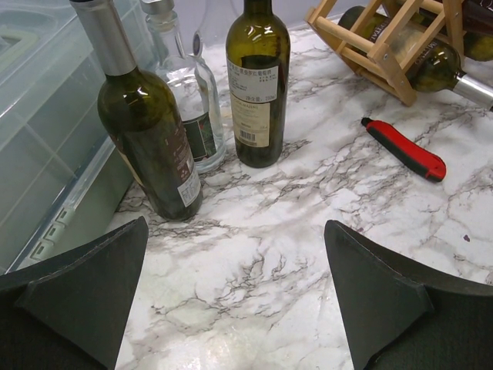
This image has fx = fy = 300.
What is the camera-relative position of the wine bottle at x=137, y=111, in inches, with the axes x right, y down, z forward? (-3.9, -2.7, 10.6)
